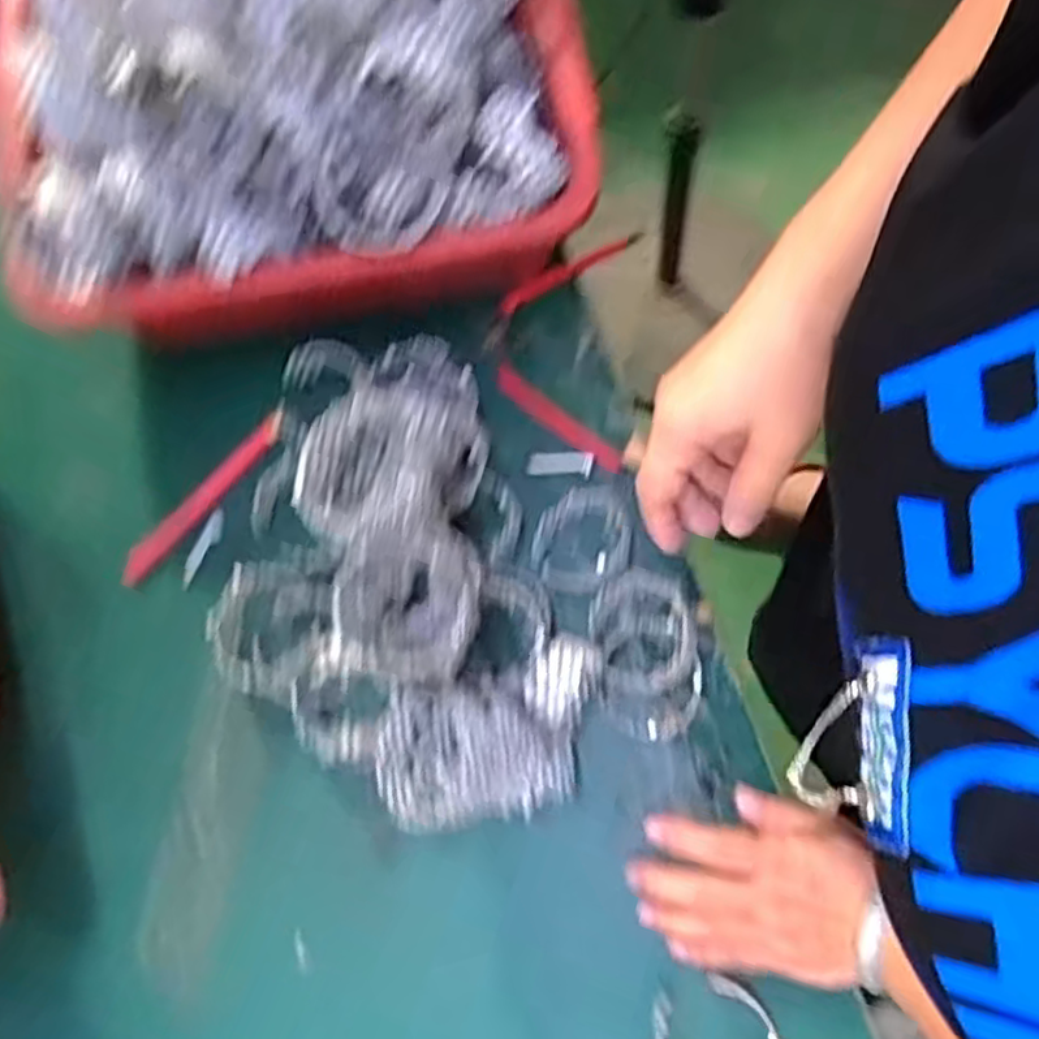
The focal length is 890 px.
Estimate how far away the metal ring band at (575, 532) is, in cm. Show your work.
Endpoints: (584, 484), (584, 595)
True span ≈ 6.6 cm
Span in the image = 595 − 484 = 111 px
Distance from the camera = focal length × true span / span in the image = 890 × 6.6 / 111 = 52.9 cm
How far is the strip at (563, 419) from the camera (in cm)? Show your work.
Endpoints: (497, 369), (620, 468)
True span ≈ 10.0 cm
Span in the image = √((620 − 497)² + (468 − 369)²) = 158 px
Distance from the camera = focal length × true span / span in the image = 890 × 10.0 / 158 = 56.3 cm
